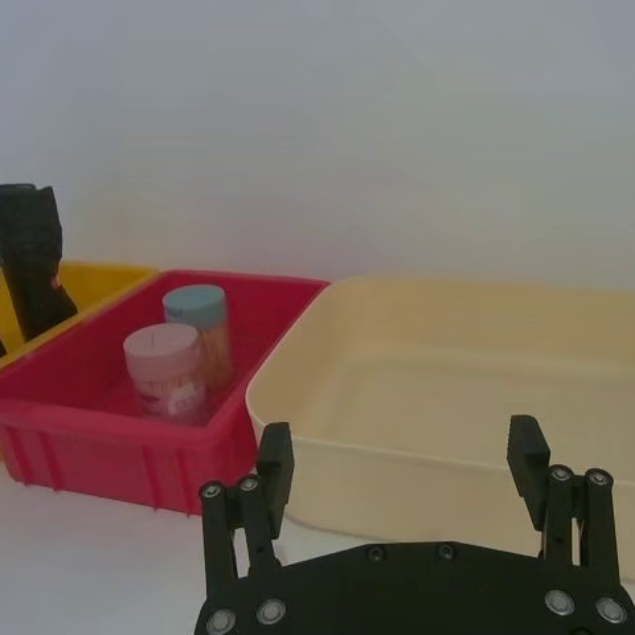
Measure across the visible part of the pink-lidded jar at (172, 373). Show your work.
True size ≈ 4.5 cm
Endpoints: (133, 378), (201, 371)
Size in the image = √((201 − 133)² + (378 − 371)²) = 68 px
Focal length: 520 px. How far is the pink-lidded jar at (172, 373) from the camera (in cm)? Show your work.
Depth = focal length × true size ÷ size in the image = 520 × 4.5 ÷ 68 = 34.4 cm
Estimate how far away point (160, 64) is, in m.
0.504
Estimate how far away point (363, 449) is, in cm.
26.1
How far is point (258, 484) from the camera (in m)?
0.144
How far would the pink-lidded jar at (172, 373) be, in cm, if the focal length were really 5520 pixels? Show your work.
Depth = focal length × true size ÷ size in the image = 5520 × 4.5 ÷ 68 = 365.3 cm
